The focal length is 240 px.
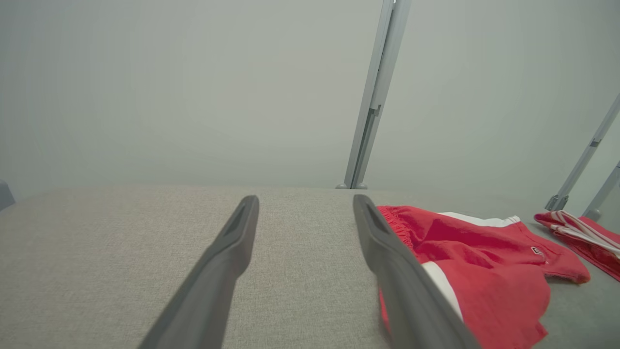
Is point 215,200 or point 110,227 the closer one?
point 110,227

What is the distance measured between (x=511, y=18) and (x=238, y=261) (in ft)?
3.17

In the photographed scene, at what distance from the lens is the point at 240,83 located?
23.50 inches

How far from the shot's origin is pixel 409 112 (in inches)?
28.78

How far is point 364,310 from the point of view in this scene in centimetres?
22.5

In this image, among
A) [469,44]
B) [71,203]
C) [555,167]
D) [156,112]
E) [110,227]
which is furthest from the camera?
[555,167]

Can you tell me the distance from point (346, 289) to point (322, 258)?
47 millimetres

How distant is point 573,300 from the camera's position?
26.9cm

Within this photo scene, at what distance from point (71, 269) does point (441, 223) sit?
16.13 inches

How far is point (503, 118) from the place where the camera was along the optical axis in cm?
79.6

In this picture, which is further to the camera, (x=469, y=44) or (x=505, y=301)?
(x=469, y=44)

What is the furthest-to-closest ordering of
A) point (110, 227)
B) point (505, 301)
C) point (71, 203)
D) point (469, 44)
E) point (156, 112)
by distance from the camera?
1. point (469, 44)
2. point (156, 112)
3. point (71, 203)
4. point (110, 227)
5. point (505, 301)

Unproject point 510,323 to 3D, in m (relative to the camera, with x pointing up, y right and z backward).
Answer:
(-0.114, 0.167, -0.191)

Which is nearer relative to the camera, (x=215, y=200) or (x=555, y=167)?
(x=215, y=200)

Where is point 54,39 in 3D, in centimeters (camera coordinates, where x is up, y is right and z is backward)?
(31.6, -54.5, -47.0)

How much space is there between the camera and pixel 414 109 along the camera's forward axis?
72.9 cm

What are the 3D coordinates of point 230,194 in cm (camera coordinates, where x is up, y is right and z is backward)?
(-1.3, -13.5, -40.8)

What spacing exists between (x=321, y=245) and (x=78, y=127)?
2.198ft

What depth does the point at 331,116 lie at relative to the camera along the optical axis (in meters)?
0.69

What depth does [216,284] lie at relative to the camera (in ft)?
0.22

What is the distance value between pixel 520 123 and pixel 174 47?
1.10m

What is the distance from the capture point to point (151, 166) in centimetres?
64.0
